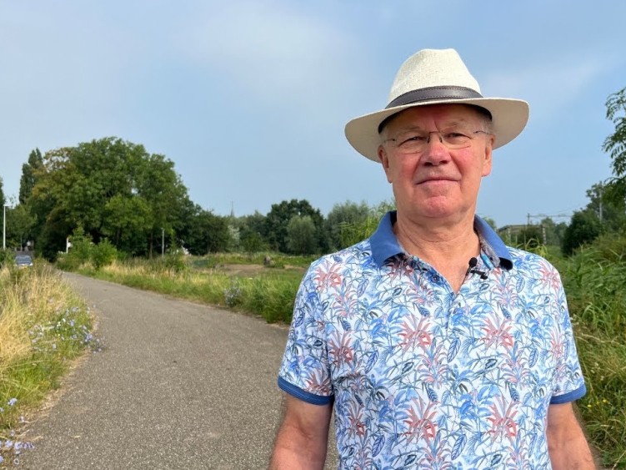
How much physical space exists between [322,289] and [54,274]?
1244 centimetres

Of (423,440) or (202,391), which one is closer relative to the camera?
(423,440)

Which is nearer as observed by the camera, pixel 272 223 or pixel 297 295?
pixel 297 295

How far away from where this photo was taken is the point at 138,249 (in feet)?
162

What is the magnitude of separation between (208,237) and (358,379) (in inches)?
2240

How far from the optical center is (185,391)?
5.64 meters

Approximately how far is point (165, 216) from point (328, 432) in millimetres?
48170

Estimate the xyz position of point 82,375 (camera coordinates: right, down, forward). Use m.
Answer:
(-2.58, 1.57, 6.31)

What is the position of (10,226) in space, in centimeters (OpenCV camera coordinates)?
(-2979, -82, 5538)

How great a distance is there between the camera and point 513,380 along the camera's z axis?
1410 mm

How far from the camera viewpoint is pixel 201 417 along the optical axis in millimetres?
4802

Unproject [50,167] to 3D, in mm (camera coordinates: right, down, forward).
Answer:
(-23342, -6004, 50100)

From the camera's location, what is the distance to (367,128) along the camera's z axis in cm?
170

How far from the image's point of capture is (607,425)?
3776 millimetres

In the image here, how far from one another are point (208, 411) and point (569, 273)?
4171 mm

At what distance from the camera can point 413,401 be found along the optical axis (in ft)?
4.48

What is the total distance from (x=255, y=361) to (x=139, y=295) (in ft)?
36.5

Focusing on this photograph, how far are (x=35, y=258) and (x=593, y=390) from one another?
12.7 m

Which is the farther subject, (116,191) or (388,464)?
(116,191)

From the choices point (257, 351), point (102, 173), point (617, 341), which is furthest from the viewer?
point (102, 173)

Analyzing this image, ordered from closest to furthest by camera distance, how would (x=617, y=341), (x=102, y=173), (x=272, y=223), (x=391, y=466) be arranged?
(x=391, y=466)
(x=617, y=341)
(x=102, y=173)
(x=272, y=223)

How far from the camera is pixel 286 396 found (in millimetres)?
1479

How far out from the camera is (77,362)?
6.97m
